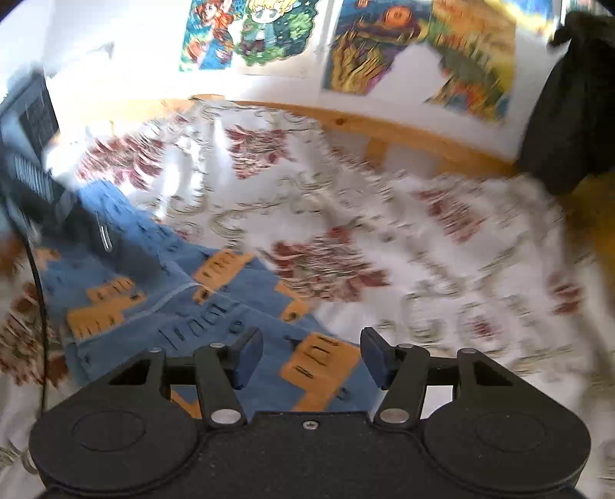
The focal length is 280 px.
Looking at the spot at pixel (219, 92) and the spot at pixel (424, 228), the camera sits closer to the spot at pixel (424, 228).
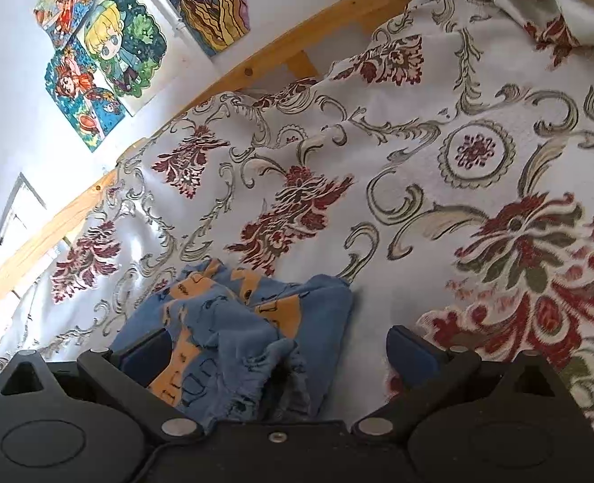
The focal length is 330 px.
Looking at the spot at pixel (106, 390) and the spot at pixel (261, 43), the camera sits closer to the spot at pixel (106, 390).
